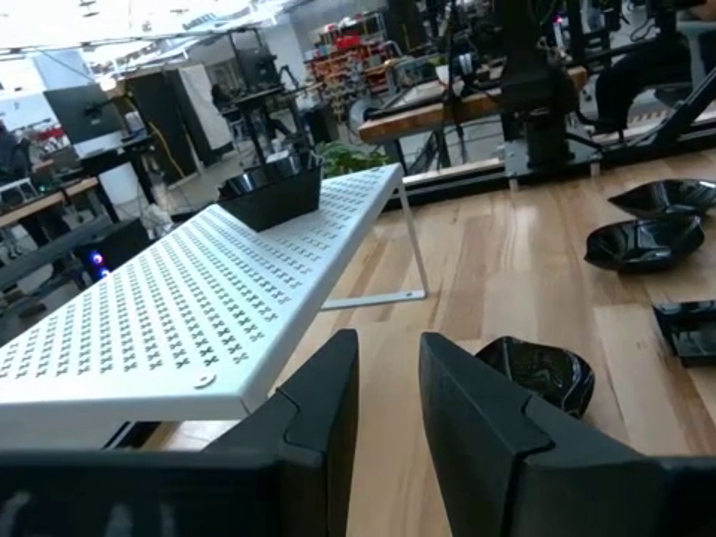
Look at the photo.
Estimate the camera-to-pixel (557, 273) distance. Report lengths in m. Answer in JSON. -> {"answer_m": 0.448}
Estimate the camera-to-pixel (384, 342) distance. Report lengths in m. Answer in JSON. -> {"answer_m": 0.429}
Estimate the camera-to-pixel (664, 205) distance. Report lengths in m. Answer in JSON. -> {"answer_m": 0.478}
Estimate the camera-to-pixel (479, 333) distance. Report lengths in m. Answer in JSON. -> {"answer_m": 0.401}
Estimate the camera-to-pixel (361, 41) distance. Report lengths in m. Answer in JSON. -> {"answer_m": 3.556}
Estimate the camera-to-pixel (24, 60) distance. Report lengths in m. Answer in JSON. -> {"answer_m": 3.786}
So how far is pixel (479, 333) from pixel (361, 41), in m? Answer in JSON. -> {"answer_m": 3.598}
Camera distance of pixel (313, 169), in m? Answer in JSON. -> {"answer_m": 0.387}
